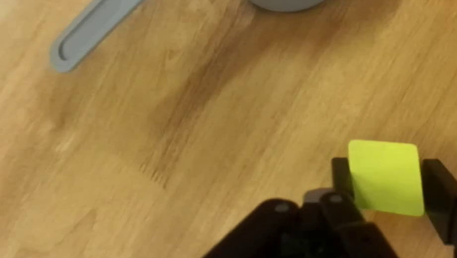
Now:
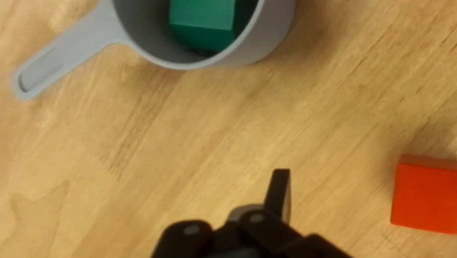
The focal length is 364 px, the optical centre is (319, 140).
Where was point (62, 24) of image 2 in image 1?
hidden
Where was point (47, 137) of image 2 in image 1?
[70, 161]
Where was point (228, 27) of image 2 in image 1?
out of view
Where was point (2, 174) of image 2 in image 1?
[4, 226]
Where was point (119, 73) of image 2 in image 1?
[162, 62]
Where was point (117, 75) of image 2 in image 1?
[161, 64]
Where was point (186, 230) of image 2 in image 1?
on the gripper
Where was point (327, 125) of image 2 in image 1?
[422, 44]
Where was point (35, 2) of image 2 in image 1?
[64, 18]
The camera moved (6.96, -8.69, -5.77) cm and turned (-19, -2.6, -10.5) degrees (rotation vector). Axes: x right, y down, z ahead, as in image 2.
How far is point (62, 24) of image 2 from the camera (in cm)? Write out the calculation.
Match in image 1: hidden, so can't triangulate
Depth by eye ≈ 26.1 cm
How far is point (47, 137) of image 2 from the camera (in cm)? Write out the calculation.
Match in image 1: (70, 161)
Lens distortion: small
With the camera's turn undone = (70, 161) rotated by (19, 2.6, 10.5) degrees = (92, -7)
Parallax in y = -7 - 137 = -144 px
Pixels from centre = -7 - 140 = -147 px
Depth = (focal length × move down - pixels from centre × move ahead) / parallax = (364 × (-8.69) - (-147) × (-5.77)) / (-144) = (-3163.16 - 848.19) / (-144) = -4011.35 / (-144) = 27.9 cm
